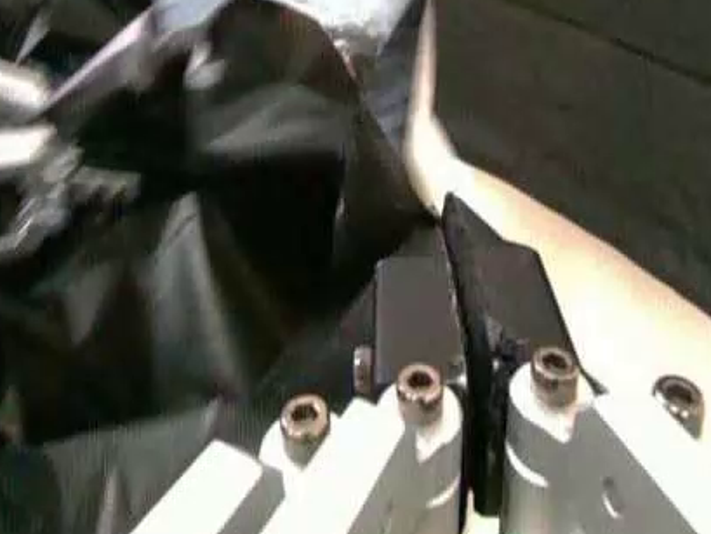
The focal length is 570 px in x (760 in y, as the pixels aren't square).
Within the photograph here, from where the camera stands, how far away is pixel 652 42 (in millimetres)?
322

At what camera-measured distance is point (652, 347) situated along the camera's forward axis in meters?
0.442

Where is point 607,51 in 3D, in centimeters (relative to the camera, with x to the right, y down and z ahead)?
(16.0, -10.3, 34.5)

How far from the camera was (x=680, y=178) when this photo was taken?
34.2cm

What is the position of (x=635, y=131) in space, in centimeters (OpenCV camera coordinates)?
(18.2, -6.6, 35.4)

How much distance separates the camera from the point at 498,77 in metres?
0.420

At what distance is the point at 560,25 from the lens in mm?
363

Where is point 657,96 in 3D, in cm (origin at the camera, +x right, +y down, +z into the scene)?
(18.6, -7.8, 33.2)

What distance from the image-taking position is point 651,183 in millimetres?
359

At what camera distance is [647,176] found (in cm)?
35.9

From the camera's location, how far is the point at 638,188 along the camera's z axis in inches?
14.45

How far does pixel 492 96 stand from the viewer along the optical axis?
1.413ft
